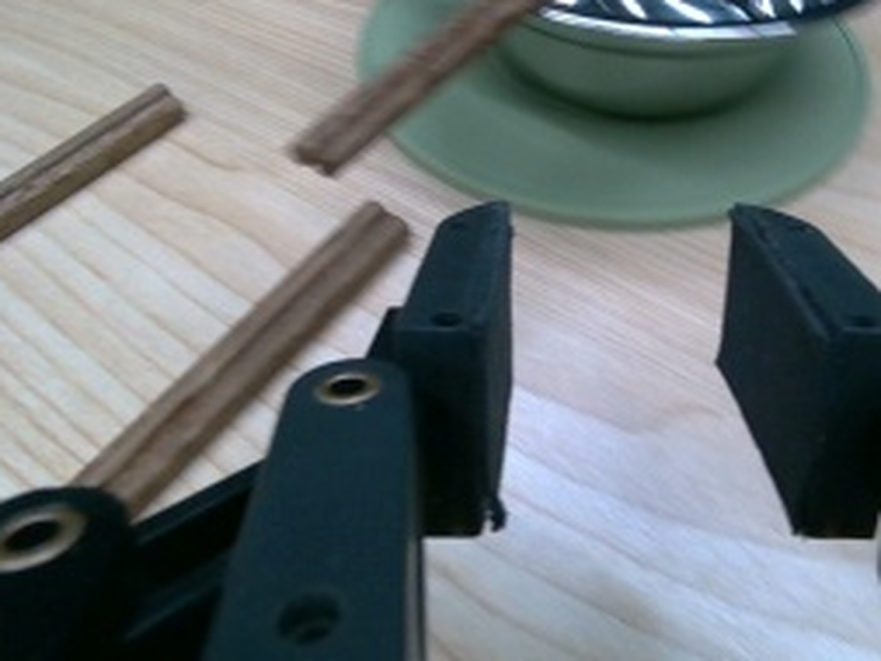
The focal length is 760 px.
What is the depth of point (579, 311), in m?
0.176
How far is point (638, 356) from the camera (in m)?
0.168
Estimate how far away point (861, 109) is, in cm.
22.5
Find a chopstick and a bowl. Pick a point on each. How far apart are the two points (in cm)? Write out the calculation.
Chopstick: pixel (158, 443), depth ≈ 14.4 cm
Bowl: pixel (666, 29), depth ≈ 16.2 cm
Offset in the image plane ≈ 13.1 cm
Depth offset = 16.2 - 14.4 = 1.8 cm
Distance = sqrt(offset in the image plane^2 + depth offset^2) = sqrt(13.1^2 + 1.8^2) = 13.2 cm
